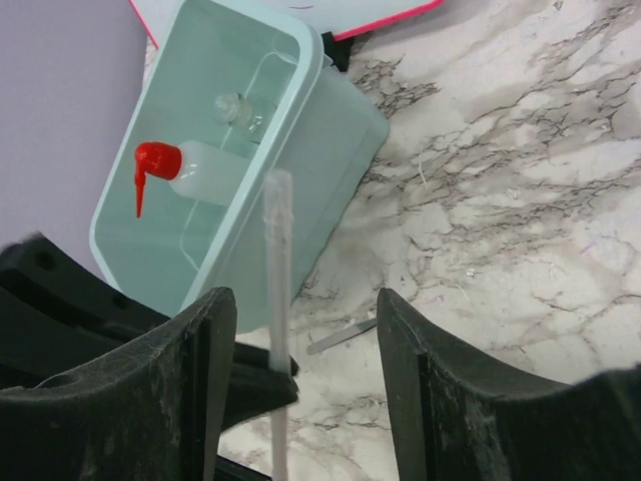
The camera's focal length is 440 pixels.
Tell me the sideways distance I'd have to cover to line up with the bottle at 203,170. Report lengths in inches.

left: 4.3 in

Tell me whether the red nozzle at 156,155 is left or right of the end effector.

left

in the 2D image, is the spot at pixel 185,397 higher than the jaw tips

no

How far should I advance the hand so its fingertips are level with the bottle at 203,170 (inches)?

10.0 in

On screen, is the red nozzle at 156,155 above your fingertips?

yes

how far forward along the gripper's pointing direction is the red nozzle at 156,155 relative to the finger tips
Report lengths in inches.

9.5 in

